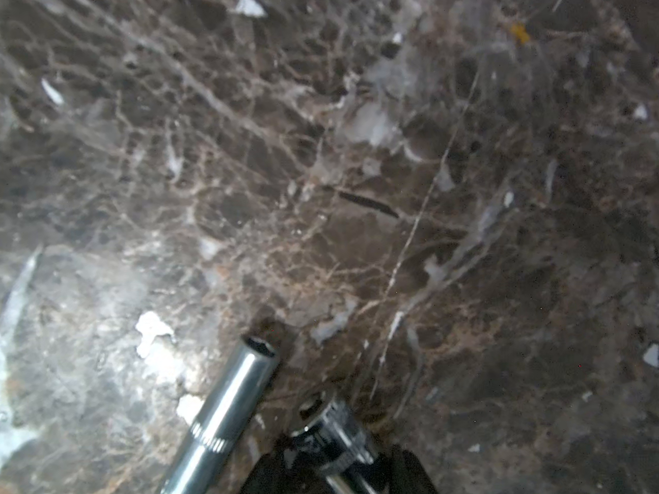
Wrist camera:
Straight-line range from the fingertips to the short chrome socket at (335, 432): 1.2 centimetres.
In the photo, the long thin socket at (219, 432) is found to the left of the gripper.
